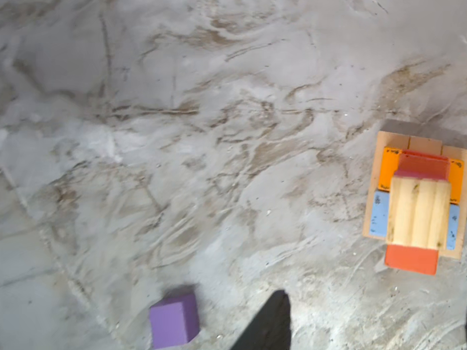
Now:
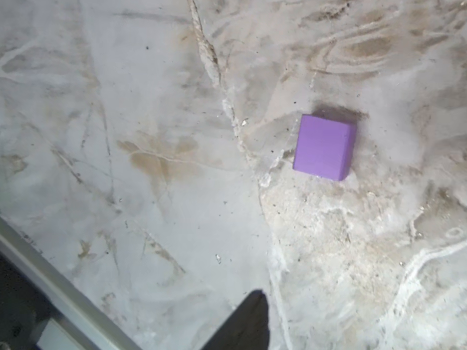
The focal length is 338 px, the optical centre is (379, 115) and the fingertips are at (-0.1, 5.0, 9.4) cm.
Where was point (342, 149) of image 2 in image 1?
[183, 318]
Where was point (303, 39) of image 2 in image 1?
[140, 249]
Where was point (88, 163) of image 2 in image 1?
out of view
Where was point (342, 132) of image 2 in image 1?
[178, 308]
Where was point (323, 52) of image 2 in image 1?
[156, 252]
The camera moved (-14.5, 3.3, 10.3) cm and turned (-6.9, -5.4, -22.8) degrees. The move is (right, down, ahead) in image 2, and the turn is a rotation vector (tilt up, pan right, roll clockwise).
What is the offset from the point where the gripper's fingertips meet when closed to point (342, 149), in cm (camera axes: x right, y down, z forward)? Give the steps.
In image 1: (183, 318)
Lens distortion: small
With the camera's turn undone = (183, 318) rotated by (6.9, 5.4, 22.8) degrees = (182, 183)
Parallax in x = 182 - 342 = -160 px
Pixels from centre = 182 - 379 = -197 px
Depth = (focal length * move right - pixels from centre * move ahead) / parallax = (338 * (-14.5) - (-197) * 10.3) / (-160) = (-4901 - (-2029.1)) / (-160) = -2871.9 / (-160) = 17.9 cm
Right of the camera = (x - centre x) * depth / focal length = (342 - 379) * 17.9 / 338 = -2.0 cm
Down from the camera = (y - centre y) * depth / focal length = (149 - 115) * 17.9 / 338 = 1.8 cm
Offset = (right, down, depth) - fingertips = (-2.0, 1.8, 17.9) - (-0.1, 5.0, 9.4) = (-1.9, -3.2, 8.5) cm
Would closing now pinch that exact spot? no
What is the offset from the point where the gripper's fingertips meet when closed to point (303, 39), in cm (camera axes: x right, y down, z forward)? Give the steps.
In image 1: (140, 249)
Lens distortion: small
With the camera's turn undone = (140, 249) rotated by (6.9, 5.4, 22.8) degrees = (167, 111)
Parallax in x = 167 - 303 = -136 px
Pixels from centre = 167 - 379 = -212 px
Depth = (focal length * move right - pixels from centre * move ahead) / parallax = (338 * (-14.5) - (-212) * 10.3) / (-136) = (-4901 - (-2183.6)) / (-136) = -2717.4 / (-136) = 20.0 cm
Right of the camera ~ -4.5 cm
Down from the camera ~ -4.2 cm
Offset = (right, down, depth) - fingertips = (-4.5, -4.2, 20.0) - (-0.1, 5.0, 9.4) = (-4.4, -9.2, 10.6) cm
Would closing now pinch that exact spot? no
